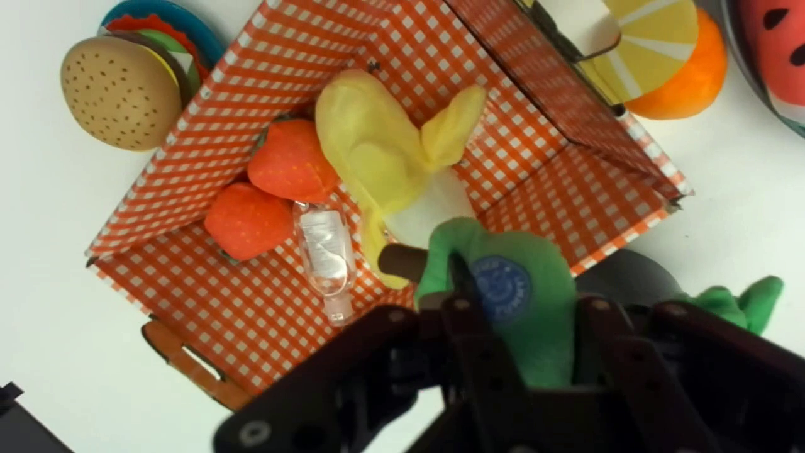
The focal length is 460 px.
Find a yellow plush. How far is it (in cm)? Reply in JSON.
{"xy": [371, 145], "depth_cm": 23.1}
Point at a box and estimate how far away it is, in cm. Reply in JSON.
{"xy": [534, 195], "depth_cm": 27.4}
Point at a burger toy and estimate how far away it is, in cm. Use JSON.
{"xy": [122, 92], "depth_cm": 25.1}
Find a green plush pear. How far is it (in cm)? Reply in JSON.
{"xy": [547, 283], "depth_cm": 14.2}
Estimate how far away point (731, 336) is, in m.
0.11
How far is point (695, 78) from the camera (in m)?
0.22
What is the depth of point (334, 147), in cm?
25.0
